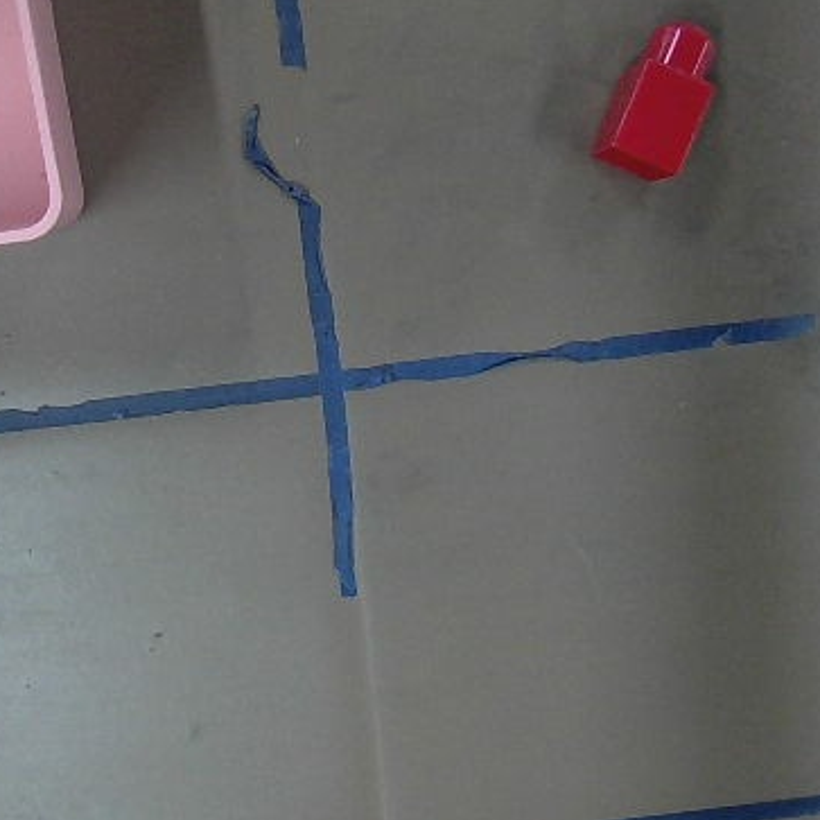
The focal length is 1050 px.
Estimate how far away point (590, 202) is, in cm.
46.0
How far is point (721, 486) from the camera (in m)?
0.49
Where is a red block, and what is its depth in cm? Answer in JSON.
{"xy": [663, 98], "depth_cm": 42.3}
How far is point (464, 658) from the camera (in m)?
0.51
